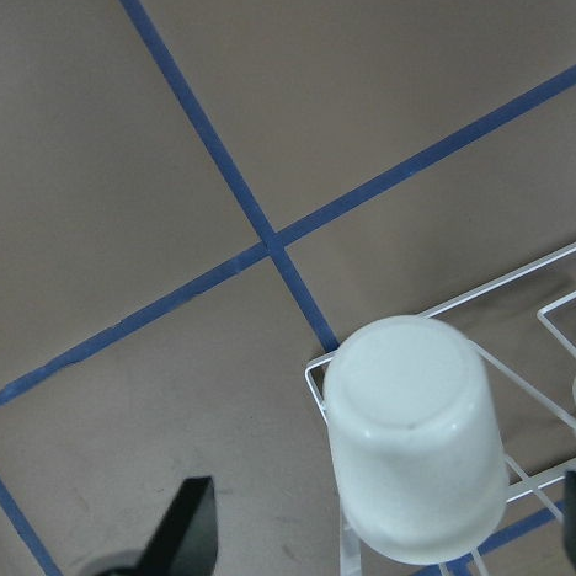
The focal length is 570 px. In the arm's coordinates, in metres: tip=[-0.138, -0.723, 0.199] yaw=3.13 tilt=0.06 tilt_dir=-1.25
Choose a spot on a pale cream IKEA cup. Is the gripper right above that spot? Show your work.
Pale cream IKEA cup: at (416, 446)
Spot straight below the gripper: (380, 441)
Offset right in the image: about 0.013 m
Offset up in the image: about -0.001 m
Image right, in the arm's axes = (cos(yaw), sin(yaw)) = (cos(3.13), sin(3.13)) = (-1.000, 0.012)
Image up, in the arm's axes = (-sin(yaw), cos(yaw)) = (-0.012, -1.000)
Move = offset right * image right + offset up * image up = 0.013 * (-1.000, 0.012) + (-0.001) * (-0.012, -1.000) = (-0.013, 0.001) m
Target = tip + move = (-0.138, -0.723) + (-0.013, 0.001) = (-0.151, -0.722) m
Distance to move = sqrt((-0.013)^2 + 0.001^2) = 0.013 m
Lined up (within 0.02 m)? 0.013 < 0.02, so yes
